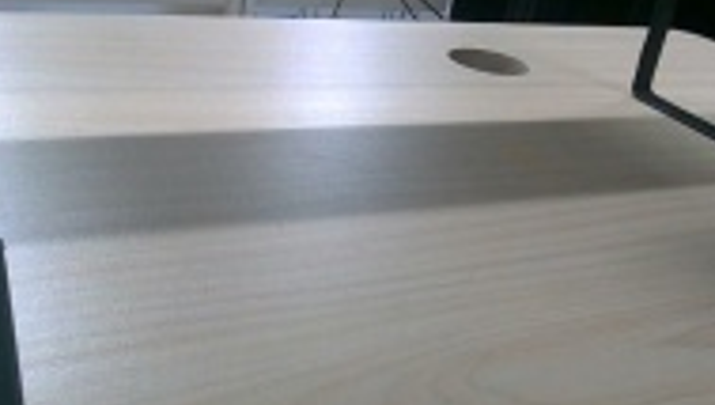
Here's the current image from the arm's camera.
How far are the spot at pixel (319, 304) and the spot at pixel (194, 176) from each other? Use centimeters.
10.3 cm.
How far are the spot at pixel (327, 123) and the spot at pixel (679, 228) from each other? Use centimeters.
17.9 cm.
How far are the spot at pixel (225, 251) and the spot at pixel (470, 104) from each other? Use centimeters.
24.4 cm.
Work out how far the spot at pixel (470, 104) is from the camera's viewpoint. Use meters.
0.497 m.
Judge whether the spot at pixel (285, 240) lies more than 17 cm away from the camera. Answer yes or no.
Yes.
